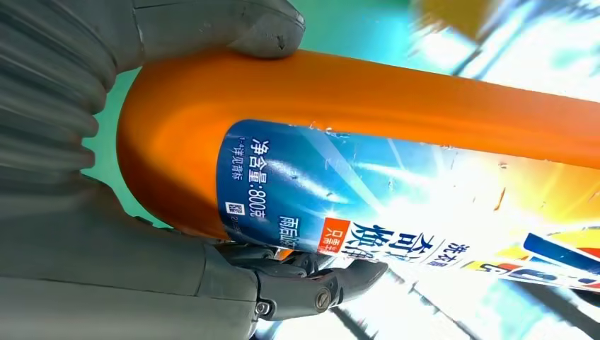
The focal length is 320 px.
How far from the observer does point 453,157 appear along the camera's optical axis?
92 millimetres

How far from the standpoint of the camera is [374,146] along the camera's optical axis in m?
0.092

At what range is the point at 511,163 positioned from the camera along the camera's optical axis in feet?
0.302

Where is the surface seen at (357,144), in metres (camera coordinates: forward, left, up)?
(0.092, -0.017, 0.007)

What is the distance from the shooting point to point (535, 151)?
0.091m

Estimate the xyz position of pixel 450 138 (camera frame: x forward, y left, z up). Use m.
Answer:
(0.092, -0.044, 0.009)

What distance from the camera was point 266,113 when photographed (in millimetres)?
94

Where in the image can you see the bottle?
[396,170]

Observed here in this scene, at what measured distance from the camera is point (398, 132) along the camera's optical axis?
92 mm

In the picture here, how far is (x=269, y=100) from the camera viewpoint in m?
0.095

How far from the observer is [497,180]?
0.094 m
